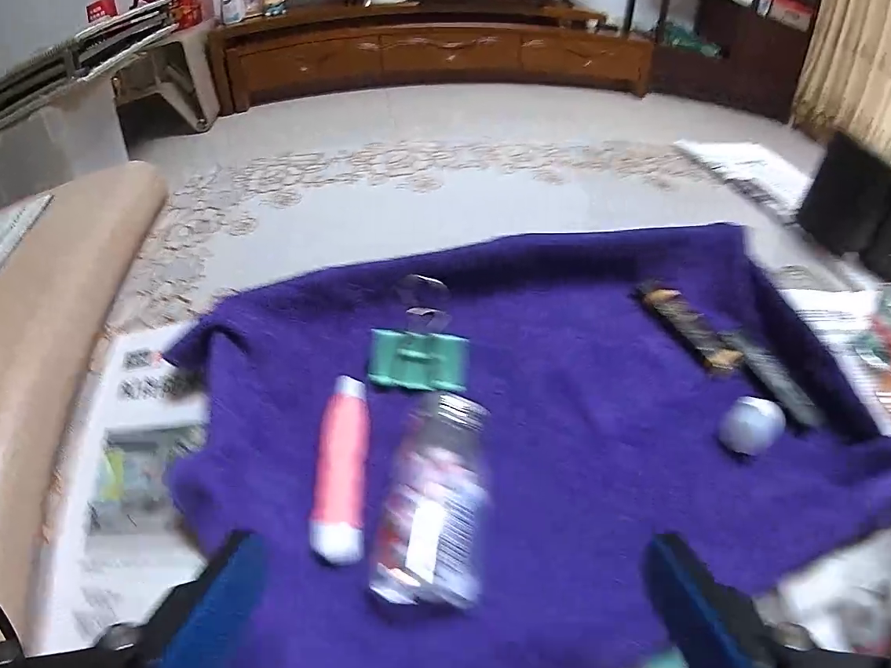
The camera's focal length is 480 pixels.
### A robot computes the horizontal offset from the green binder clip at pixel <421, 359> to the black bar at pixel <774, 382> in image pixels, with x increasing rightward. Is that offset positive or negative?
positive

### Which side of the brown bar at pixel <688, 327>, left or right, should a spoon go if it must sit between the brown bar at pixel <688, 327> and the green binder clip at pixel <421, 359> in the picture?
left

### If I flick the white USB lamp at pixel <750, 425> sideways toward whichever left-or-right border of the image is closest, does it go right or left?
right

